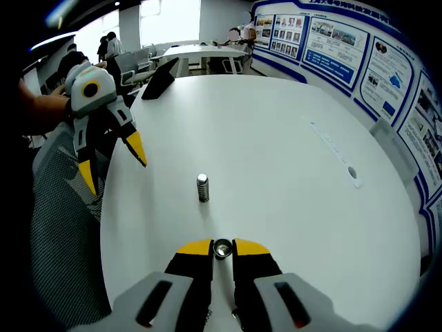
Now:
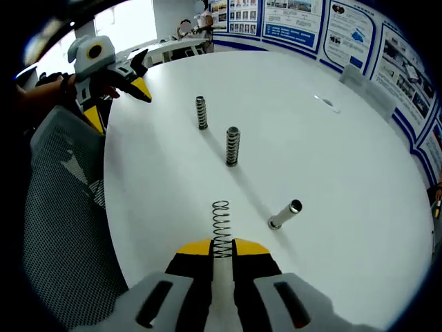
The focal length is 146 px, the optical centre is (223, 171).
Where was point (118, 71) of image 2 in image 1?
[116, 115]
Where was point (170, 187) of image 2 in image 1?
[157, 259]
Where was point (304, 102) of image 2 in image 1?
[327, 172]
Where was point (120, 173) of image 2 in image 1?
[115, 222]
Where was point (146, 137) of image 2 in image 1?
[145, 189]
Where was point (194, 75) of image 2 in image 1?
[217, 107]
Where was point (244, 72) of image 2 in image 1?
[272, 114]
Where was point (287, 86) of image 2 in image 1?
[315, 145]
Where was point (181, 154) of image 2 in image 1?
[174, 228]
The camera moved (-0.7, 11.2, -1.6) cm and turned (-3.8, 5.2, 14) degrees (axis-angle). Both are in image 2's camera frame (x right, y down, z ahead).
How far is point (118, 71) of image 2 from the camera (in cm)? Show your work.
In image 1: (116, 115)
Lens distortion: too large to triangulate
Estimated depth ≈ 14.5 cm
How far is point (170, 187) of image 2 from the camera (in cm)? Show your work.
In image 1: (157, 259)
Lens distortion: too large to triangulate
Estimated depth ≈ 17.8 cm
